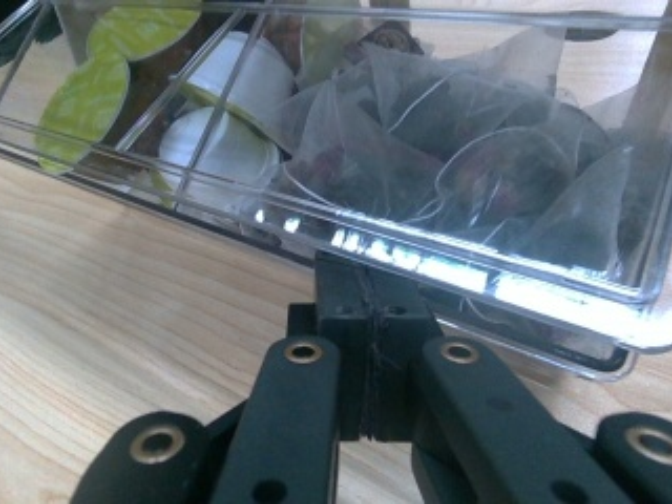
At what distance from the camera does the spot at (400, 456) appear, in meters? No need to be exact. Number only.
0.16
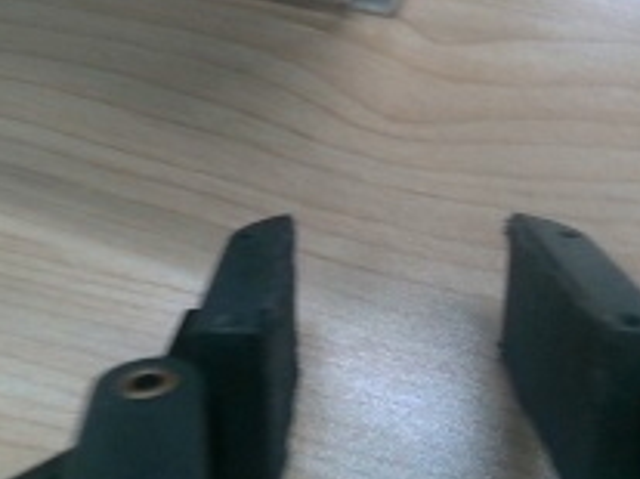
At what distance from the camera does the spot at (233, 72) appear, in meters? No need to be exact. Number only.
0.15
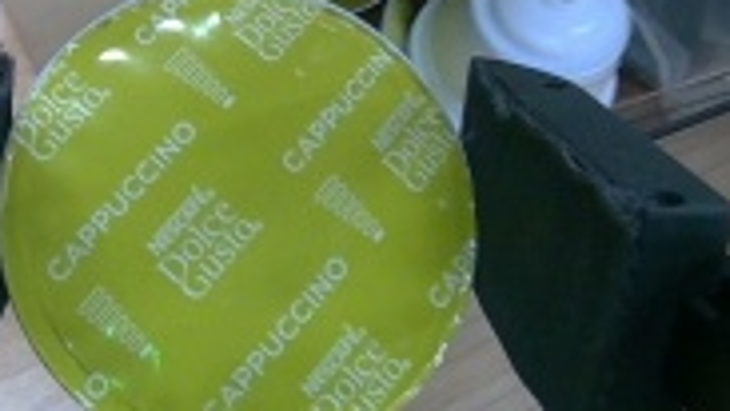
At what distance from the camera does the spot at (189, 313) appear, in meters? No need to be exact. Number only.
0.08
